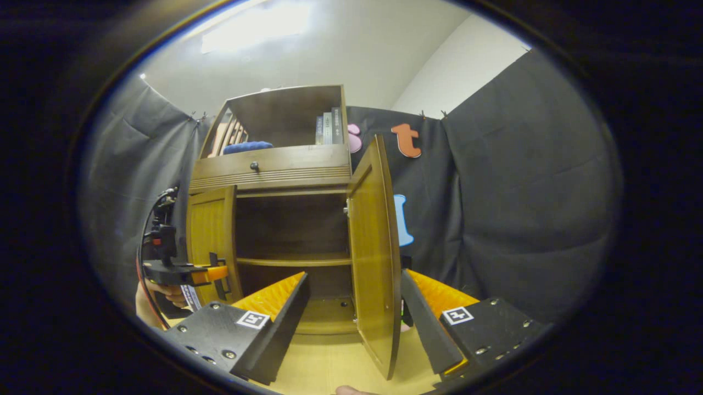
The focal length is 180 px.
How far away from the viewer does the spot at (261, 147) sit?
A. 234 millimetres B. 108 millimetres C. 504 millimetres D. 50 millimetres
C
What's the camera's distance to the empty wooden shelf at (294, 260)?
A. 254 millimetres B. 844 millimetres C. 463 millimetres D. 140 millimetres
C
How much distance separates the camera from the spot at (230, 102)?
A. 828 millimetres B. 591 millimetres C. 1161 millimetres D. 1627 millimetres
B
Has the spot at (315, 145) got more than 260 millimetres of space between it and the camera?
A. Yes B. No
A
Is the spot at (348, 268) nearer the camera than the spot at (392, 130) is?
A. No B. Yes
B
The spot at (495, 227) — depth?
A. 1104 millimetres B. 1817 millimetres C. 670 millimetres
C
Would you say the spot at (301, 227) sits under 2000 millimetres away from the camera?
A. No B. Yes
B
